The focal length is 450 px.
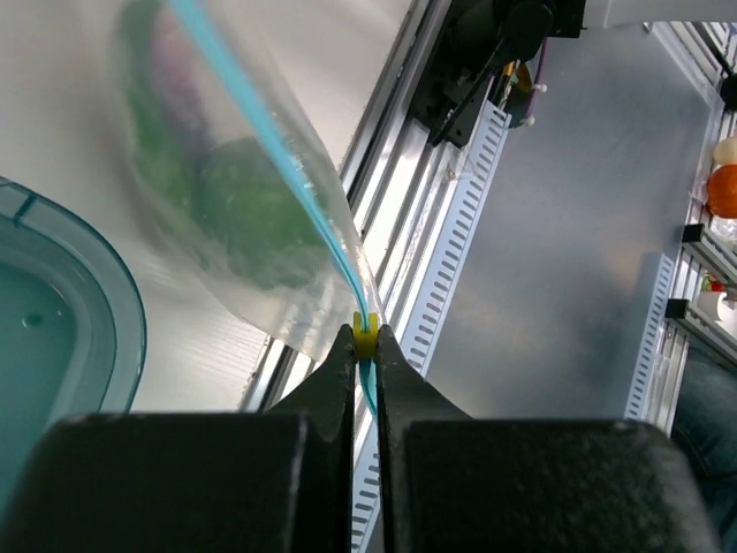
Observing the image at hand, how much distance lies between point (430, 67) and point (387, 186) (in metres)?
0.123

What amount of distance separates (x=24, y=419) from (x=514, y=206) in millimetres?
458

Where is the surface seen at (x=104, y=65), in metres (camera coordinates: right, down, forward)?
(-0.178, -0.142, 0.295)

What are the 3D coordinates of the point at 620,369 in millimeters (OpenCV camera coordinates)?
(326, 118, 588)

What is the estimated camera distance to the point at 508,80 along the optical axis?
485mm

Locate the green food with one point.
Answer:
(248, 213)

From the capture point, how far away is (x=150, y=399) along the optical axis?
0.309 meters

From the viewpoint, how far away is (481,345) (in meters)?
0.464

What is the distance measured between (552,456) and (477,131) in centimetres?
47.2

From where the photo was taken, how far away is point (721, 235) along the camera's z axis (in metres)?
0.752

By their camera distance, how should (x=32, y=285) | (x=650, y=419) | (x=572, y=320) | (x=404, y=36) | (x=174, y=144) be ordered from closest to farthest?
(x=32, y=285)
(x=174, y=144)
(x=404, y=36)
(x=572, y=320)
(x=650, y=419)

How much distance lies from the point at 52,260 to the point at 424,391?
25.0 centimetres

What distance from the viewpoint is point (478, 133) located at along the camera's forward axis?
0.465 m

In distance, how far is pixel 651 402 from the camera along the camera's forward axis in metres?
0.627

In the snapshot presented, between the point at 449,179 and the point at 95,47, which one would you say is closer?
the point at 95,47

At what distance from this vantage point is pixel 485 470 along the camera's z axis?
1.26 inches

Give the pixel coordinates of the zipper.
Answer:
(288, 161)

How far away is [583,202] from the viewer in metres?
0.552

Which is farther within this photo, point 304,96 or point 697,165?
point 697,165
